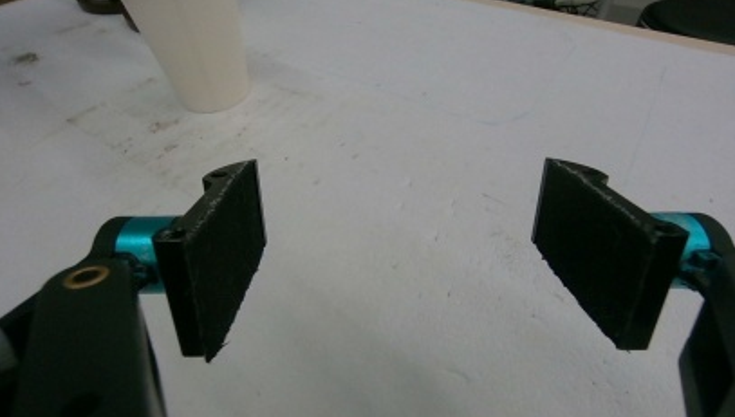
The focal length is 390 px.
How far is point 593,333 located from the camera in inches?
6.59

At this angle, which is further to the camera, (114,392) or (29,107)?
(29,107)

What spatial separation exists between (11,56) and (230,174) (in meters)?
0.431

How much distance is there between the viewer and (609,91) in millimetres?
293

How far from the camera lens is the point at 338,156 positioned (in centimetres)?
25.3

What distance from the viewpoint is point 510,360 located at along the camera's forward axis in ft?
0.527

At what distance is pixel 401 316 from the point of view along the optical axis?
17.6cm

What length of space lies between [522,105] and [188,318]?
27.3 cm

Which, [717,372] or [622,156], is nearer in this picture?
[717,372]

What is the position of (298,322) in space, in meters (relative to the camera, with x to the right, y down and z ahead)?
(-0.031, 0.051, 0.176)

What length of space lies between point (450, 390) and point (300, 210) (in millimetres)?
121

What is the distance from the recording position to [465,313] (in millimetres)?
176

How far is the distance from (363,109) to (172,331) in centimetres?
19.1

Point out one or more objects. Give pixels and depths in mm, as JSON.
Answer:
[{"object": "cup", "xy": [197, 44], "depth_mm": 254}]

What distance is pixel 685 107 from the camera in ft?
0.905

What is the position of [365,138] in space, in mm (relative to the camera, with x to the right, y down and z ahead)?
(-1, -48, 265)

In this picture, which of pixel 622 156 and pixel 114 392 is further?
pixel 622 156

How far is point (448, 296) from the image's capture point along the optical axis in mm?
182
